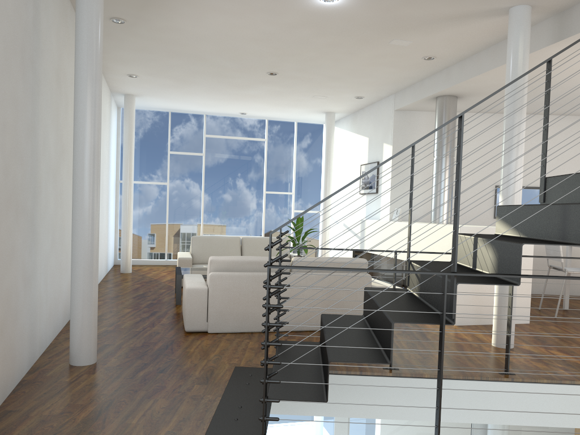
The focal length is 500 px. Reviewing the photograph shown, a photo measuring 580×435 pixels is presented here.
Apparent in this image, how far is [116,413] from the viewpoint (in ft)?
7.32

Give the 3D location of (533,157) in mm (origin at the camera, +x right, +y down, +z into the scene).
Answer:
(2976, -892, 6142)

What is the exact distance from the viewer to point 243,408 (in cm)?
233

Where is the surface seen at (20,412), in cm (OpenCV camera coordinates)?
(-119, 80, 221)

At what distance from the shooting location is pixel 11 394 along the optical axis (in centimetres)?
240

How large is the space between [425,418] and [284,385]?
1182mm

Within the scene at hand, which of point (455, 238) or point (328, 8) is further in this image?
point (328, 8)

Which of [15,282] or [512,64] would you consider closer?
[15,282]

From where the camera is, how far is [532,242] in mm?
2083

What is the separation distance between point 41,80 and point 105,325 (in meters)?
1.86

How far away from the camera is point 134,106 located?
678 centimetres

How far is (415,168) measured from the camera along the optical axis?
20.3 ft

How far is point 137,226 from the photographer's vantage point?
7834mm

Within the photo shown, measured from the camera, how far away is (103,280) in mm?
6125

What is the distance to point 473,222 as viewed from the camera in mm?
6191

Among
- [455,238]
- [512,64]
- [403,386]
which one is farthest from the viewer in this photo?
[512,64]

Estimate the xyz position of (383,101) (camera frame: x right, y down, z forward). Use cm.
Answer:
(120, -166, 647)

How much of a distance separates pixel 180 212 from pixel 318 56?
4013mm

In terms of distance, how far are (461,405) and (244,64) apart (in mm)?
3809

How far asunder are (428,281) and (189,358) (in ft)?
5.04

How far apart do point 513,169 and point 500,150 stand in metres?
2.87

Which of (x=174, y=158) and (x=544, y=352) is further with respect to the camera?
(x=174, y=158)

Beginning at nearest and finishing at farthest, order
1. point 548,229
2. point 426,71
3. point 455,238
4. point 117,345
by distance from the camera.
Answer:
1. point 455,238
2. point 548,229
3. point 117,345
4. point 426,71
